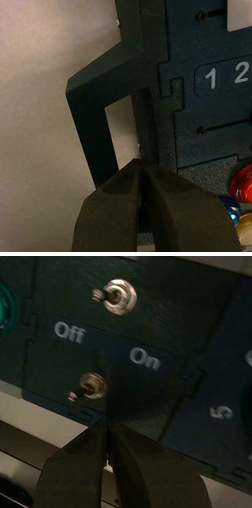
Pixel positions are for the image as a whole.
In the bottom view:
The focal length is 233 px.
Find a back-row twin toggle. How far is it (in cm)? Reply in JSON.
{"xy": [116, 296], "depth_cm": 11.8}
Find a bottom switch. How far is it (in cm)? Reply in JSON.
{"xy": [91, 387], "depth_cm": 14.5}
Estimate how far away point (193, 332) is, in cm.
11.6
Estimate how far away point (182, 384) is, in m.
0.128
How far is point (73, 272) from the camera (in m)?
0.122
